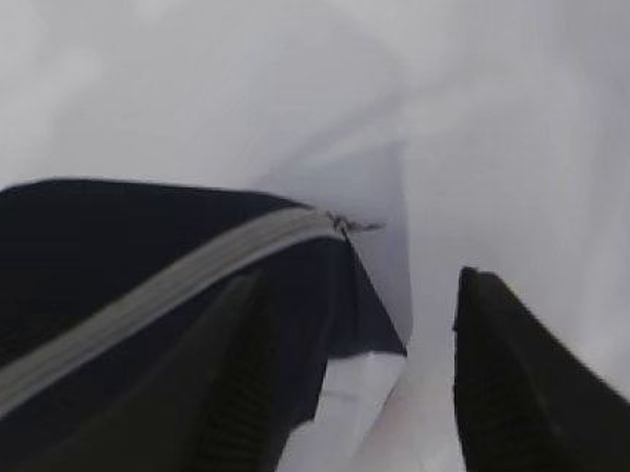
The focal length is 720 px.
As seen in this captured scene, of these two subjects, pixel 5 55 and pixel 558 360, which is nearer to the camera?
pixel 558 360

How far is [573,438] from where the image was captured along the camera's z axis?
2.91 inches

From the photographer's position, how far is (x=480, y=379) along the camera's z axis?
0.10 metres

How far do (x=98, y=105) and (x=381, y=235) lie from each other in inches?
7.92

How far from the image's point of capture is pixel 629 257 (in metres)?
0.38

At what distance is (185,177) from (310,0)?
13.4 centimetres

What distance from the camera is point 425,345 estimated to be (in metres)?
0.40

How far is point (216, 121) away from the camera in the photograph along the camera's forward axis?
44.4 cm

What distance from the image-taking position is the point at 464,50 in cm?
41.4

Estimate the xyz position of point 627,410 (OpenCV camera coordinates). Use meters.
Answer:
(0.034, 0.019, 0.079)

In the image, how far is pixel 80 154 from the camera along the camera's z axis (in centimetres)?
46.4

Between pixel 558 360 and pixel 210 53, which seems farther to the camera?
pixel 210 53

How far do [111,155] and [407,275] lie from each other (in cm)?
20.0

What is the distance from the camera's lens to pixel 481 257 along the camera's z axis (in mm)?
395

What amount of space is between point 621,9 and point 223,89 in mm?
240

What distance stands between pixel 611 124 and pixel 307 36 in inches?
7.35

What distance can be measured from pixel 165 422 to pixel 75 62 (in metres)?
0.44

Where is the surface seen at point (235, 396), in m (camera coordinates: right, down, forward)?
(-0.010, 0.020, 0.096)

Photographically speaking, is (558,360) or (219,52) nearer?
(558,360)

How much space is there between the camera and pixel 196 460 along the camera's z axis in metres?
0.08

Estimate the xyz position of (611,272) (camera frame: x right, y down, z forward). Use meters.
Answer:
(0.157, 0.019, 0.377)
